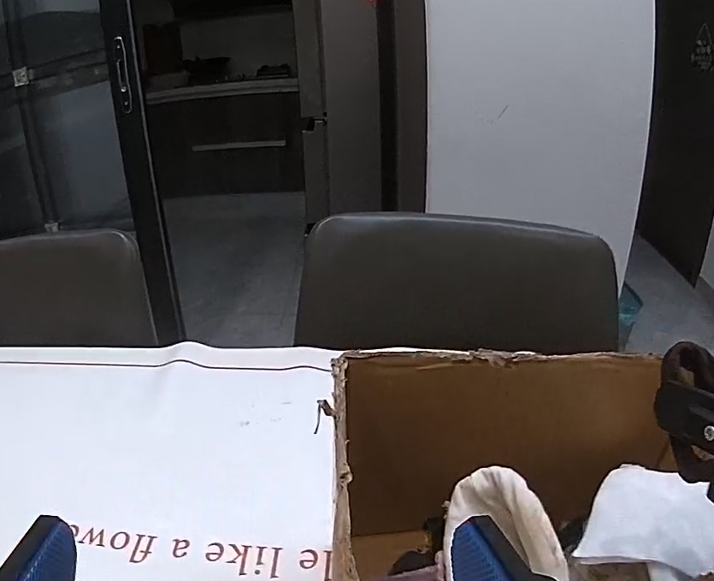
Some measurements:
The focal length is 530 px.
So how far away from us is point (279, 560) in this picture? 32 cm
So how far away from us is point (327, 166) in this picture? 151 cm
So how far away from us is point (85, 65) in this picture? 123 cm
So how far away from us is point (262, 224) in this picture? 295 cm
So how far away from us is point (317, 199) in this picture? 160 cm
So how far away from us is point (657, 139) in this picture? 288 cm
Say whether point (600, 512) is located less than 34 cm from the camera that shot this. yes
